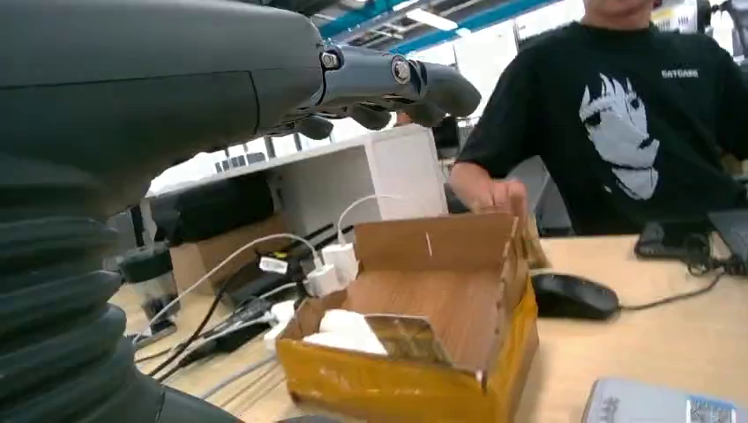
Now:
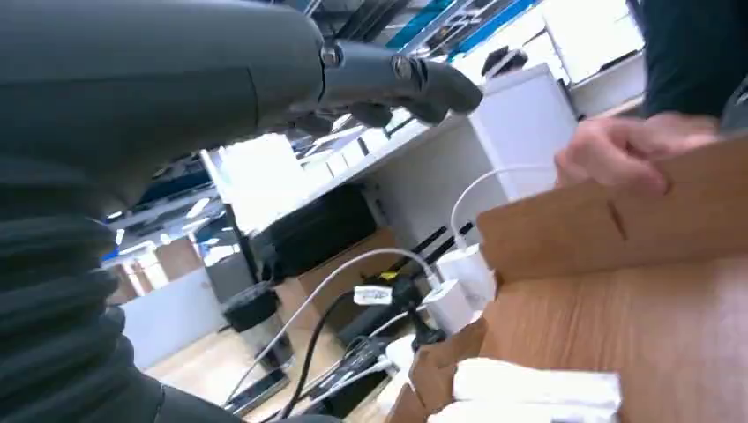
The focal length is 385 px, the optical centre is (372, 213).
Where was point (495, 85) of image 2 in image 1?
[388, 132]
